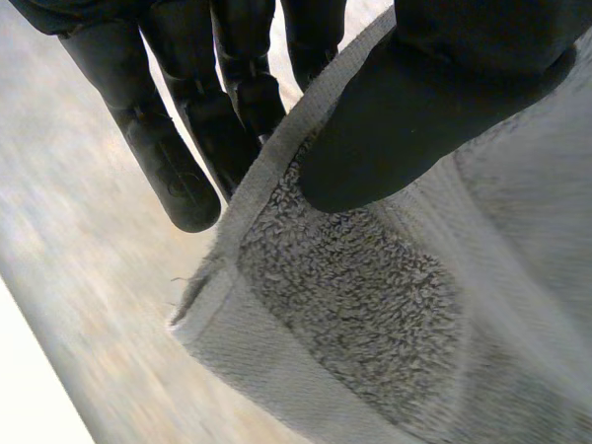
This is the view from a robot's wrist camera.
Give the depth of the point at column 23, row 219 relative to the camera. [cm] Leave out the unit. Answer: 55.7
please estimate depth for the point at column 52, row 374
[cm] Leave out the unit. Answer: 51.3
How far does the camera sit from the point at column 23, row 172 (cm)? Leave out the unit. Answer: 57.5
